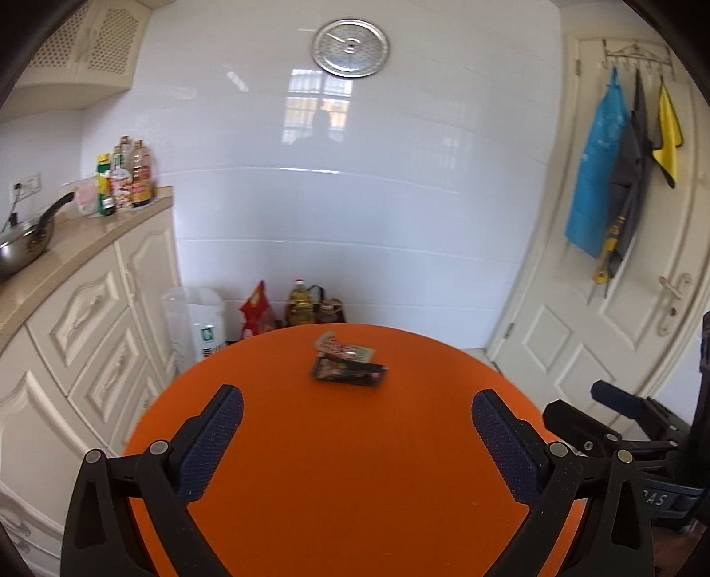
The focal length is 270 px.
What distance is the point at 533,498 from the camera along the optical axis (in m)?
0.05
